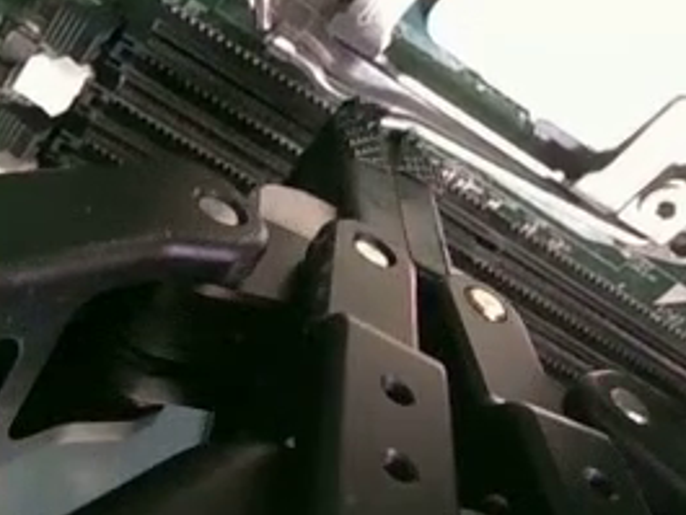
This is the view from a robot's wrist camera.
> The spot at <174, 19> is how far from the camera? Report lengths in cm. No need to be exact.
16 cm
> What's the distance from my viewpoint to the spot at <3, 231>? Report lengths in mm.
89 mm
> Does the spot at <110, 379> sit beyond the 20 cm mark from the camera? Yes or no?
no
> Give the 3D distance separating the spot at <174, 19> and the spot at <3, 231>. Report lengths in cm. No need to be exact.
8 cm
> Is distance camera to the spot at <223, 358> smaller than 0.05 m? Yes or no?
no
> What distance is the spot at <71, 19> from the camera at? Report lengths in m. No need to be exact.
0.15 m
